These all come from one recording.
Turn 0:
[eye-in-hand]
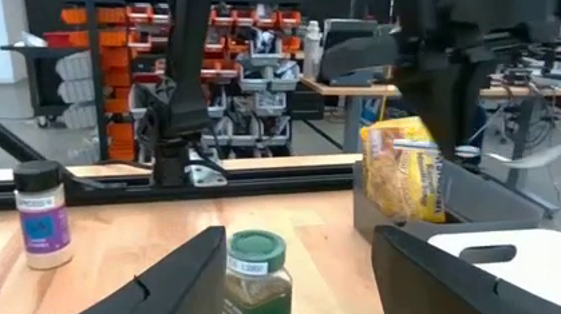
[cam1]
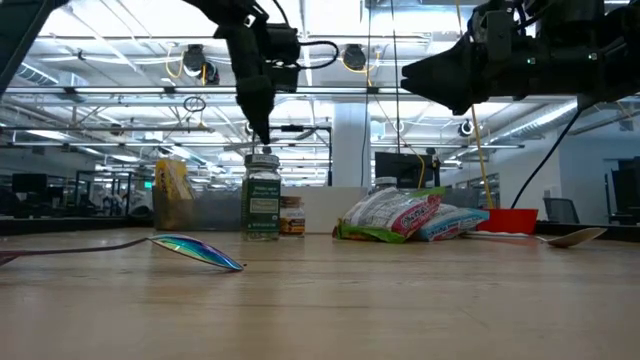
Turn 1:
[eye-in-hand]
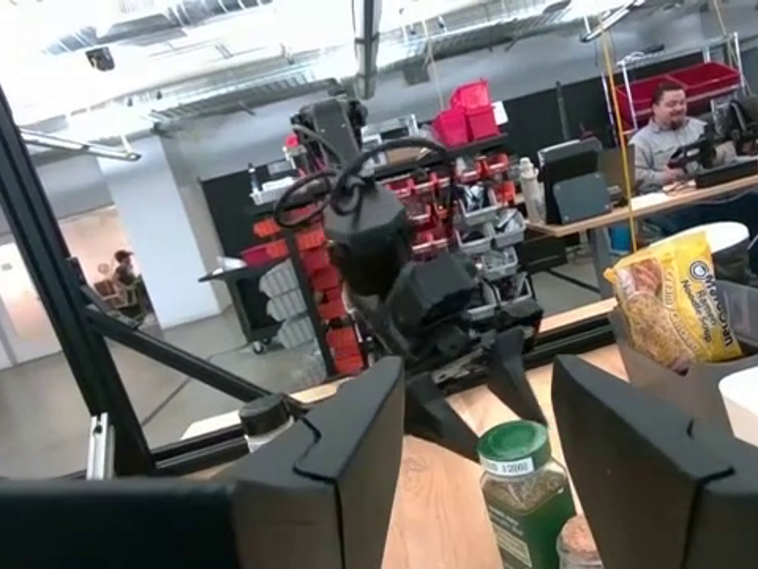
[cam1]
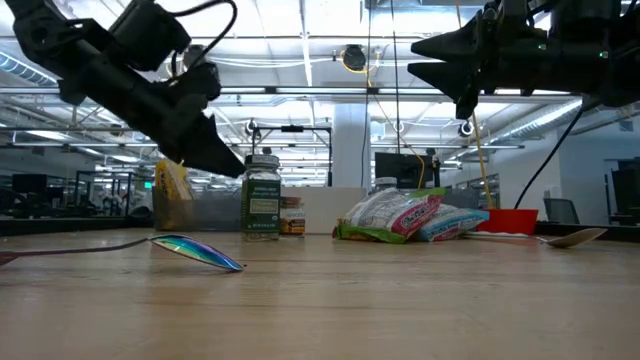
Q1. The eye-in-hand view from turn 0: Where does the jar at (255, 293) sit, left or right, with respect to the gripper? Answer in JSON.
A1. {"answer": "left"}

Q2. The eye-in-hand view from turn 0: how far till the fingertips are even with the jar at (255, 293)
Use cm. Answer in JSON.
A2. {"answer_cm": 15}

